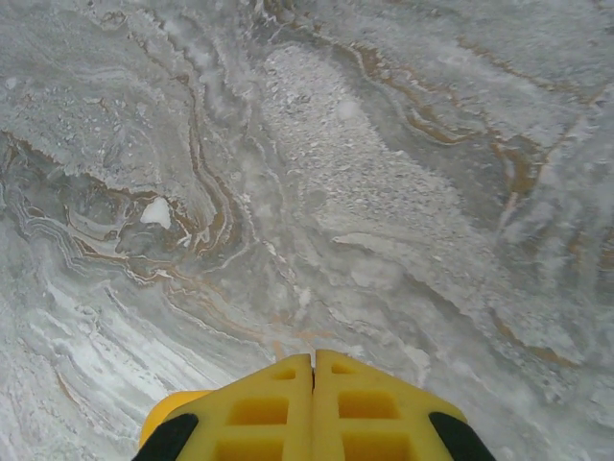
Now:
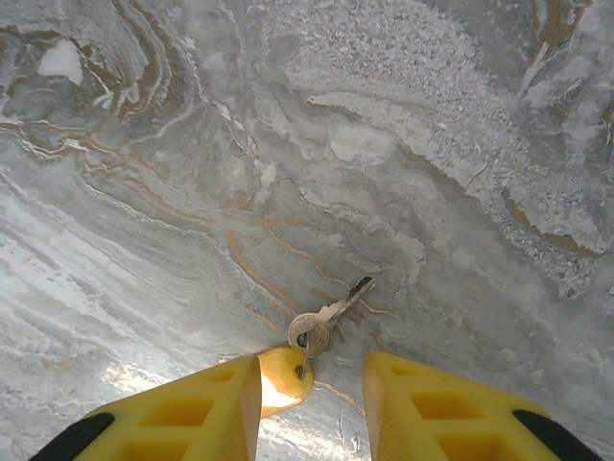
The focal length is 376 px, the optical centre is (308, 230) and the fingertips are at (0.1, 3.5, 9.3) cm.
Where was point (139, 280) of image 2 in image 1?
[207, 380]
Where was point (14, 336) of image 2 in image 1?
[113, 423]
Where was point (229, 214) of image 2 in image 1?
[275, 328]
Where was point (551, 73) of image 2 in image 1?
[521, 215]
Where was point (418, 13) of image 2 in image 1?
[414, 172]
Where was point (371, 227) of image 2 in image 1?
[385, 339]
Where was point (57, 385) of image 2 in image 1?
out of view
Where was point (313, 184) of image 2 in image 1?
[339, 305]
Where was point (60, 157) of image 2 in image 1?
[153, 283]
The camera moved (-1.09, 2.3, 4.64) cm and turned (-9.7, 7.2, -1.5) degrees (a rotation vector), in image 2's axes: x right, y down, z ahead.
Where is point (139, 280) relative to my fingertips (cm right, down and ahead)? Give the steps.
Match in image 1: (207, 380)
Lens distortion: small
Corrected for the turn = (207, 380) rotated by (9.7, -7.2, 1.5) degrees = (158, 312)
Parallax in y = 312 - 280 = 32 px
Pixels from centre = 312 - 230 = 82 px
Depth = (focal length * move down - pixels from centre * move ahead) / parallax = (376 * 2.3 - 82 * 4.64) / 32 = (864.8 - 380.48) / 32 = 484.32 / 32 = 15.1 cm
Right of the camera = (x - centre x) * depth / focal length = (139 - 308) * 15.1 / 376 = -6.8 cm
Down from the camera = (y - centre y) * depth / focal length = (280 - 230) * 15.1 / 376 = 2.0 cm
From the fingertips = (right, down, depth) - fingertips = (-6.8, 2.0, 15.1) - (0.1, 3.5, 9.3) = (-6.9, -1.5, 5.8) cm
Would the fingertips close on that exact spot? no
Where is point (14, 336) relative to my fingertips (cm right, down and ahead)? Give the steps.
Match in image 1: (113, 423)
Lens distortion: small
Corrected for the turn = (113, 423) rotated by (9.7, -7.2, 1.5) degrees = (61, 354)
Parallax in x = 61 - 14 = 47 px
Pixels from centre = 61 - 308 = -247 px
Depth = (focal length * move right - pixels from centre * move ahead) / parallax = (376 * (-1.09) - (-247) * 4.64) / 47 = (-409.84 - (-1146.08)) / 47 = 736.24 / 47 = 15.7 cm
Right of the camera = (x - centre x) * depth / focal length = (14 - 308) * 15.7 / 376 = -12.3 cm
Down from the camera = (y - centre y) * depth / focal length = (336 - 230) * 15.7 / 376 = 4.4 cm
From the fingertips = (right, down, depth) - fingertips = (-12.3, 4.4, 15.7) - (0.1, 3.5, 9.3) = (-12.4, 0.9, 6.4) cm
Would the fingertips close on that exact spot? no
